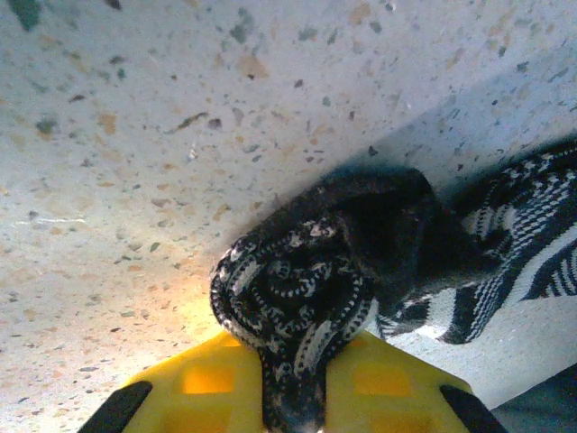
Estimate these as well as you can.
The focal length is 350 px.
Sideways and up-down adjustment to point the claw at the striped sock near (297, 298)?

right by 1 mm, up by 21 mm

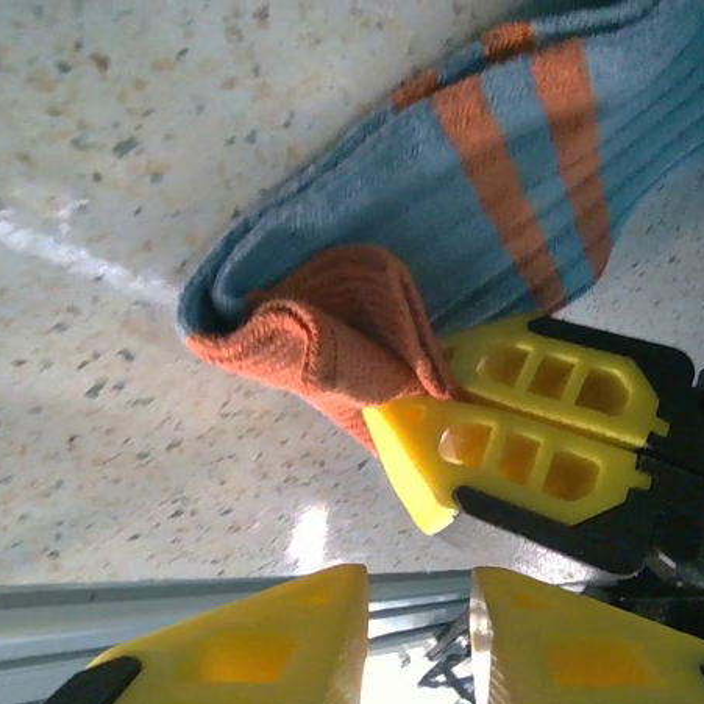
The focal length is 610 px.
Sideways and up-down adjustment to point the claw at the grey-blue sock near (536, 141)?

right by 24 mm, up by 58 mm

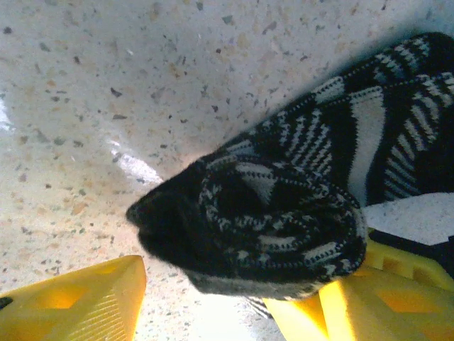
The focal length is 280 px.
Sideways and up-down adjustment to point the claw at the black striped sock near (284, 213)?

right by 15 mm, up by 26 mm

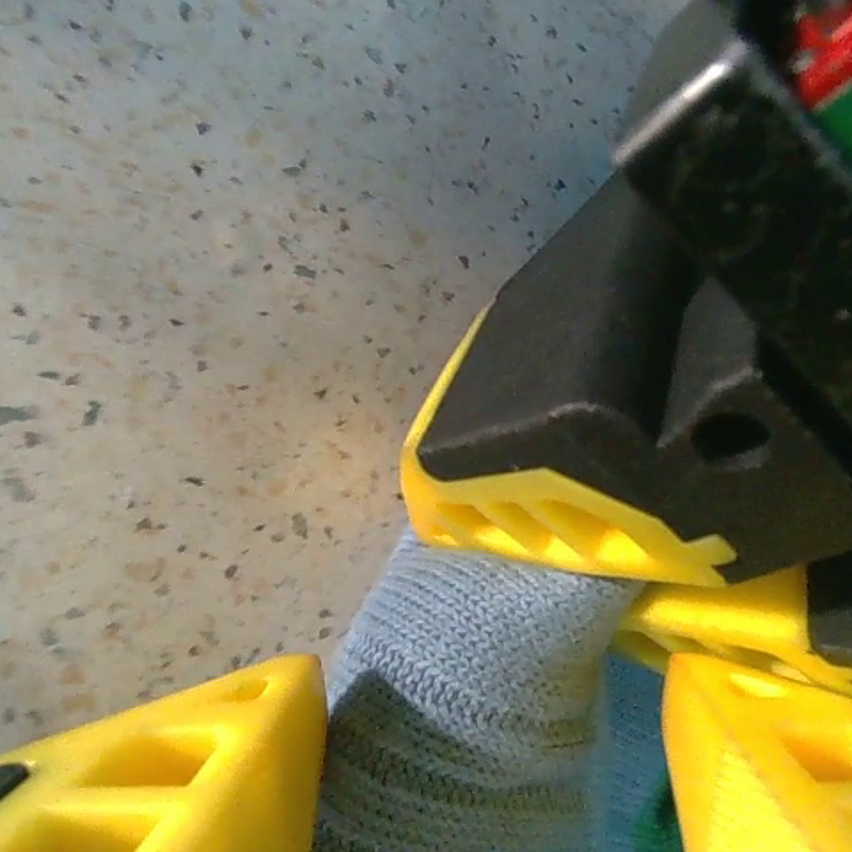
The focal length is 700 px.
Sideways and up-down adjustment to point the claw at the grey-blue fabric near (465, 675)?

left by 4 mm, up by 1 mm

